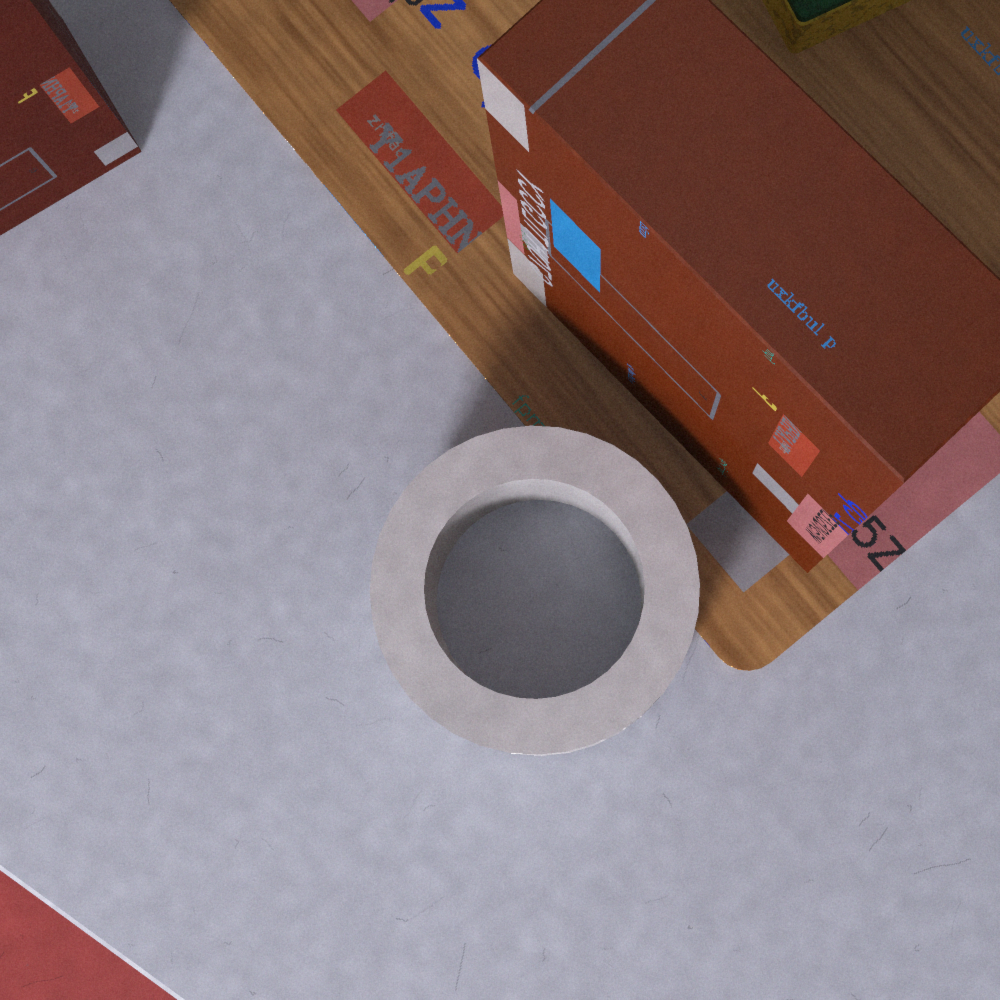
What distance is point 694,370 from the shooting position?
0.535 meters

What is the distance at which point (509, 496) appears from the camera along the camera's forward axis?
633 mm

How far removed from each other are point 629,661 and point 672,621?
2.0 centimetres

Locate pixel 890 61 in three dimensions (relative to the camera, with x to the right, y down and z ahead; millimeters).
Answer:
(150, -169, 669)

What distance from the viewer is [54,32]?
57.6 centimetres

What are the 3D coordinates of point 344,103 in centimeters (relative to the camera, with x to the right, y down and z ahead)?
(-6.1, -15.5, 67.9)

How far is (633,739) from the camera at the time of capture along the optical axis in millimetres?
637

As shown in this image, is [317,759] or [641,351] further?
[317,759]

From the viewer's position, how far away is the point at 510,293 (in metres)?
0.663

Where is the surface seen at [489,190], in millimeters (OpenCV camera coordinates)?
(-4, -119, 670)

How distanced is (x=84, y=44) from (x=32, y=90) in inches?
4.05

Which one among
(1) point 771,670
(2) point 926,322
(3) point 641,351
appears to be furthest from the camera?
(1) point 771,670

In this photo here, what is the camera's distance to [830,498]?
1.698ft

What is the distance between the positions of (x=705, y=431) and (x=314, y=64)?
22.4cm

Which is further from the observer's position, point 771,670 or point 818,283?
point 771,670

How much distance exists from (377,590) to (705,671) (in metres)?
0.128

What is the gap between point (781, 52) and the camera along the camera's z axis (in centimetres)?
67.2

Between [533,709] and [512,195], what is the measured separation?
17.2 cm

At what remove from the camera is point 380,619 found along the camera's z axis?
0.599 metres

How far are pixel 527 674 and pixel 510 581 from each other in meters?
0.035

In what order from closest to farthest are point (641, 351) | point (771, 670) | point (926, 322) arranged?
point (926, 322), point (641, 351), point (771, 670)

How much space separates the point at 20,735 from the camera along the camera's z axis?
2.132ft
